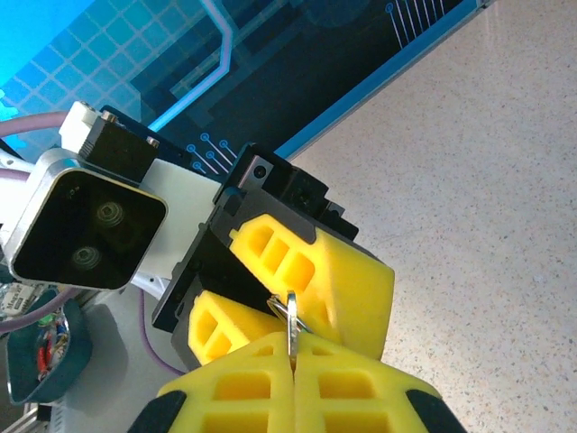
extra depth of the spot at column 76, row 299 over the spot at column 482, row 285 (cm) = 43
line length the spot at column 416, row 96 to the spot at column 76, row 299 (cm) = 90
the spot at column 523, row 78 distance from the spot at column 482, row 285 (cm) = 36
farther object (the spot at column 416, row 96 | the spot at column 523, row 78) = spot at column 416, row 96
